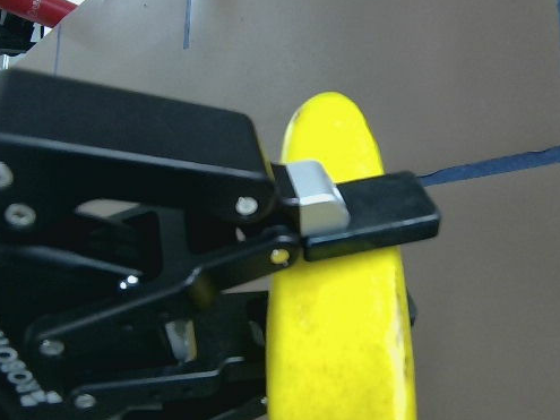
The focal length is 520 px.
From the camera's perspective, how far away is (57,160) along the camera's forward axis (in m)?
0.099

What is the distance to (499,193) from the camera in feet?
1.032

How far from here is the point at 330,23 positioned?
0.443m

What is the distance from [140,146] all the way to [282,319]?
52 mm

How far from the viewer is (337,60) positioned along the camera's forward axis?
43.0cm

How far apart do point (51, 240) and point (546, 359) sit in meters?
0.266

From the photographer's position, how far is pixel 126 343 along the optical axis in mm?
128

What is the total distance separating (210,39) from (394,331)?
1.678 ft

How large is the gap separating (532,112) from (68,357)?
286 mm

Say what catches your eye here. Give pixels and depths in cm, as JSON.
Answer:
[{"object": "banana", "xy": [343, 403], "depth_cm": 11.4}]

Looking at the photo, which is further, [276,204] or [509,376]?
[509,376]

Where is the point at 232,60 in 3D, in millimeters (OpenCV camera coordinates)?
(-48, -152, 537)

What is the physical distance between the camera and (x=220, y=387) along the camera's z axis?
15.3cm

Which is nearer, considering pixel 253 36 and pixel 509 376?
pixel 509 376

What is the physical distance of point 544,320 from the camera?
28.4 centimetres

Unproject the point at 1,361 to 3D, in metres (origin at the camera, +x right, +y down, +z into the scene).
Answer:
(-0.066, 0.036, 0.126)

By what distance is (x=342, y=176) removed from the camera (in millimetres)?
140

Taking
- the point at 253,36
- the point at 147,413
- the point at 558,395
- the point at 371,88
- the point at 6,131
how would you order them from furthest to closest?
the point at 253,36
the point at 371,88
the point at 558,395
the point at 147,413
the point at 6,131
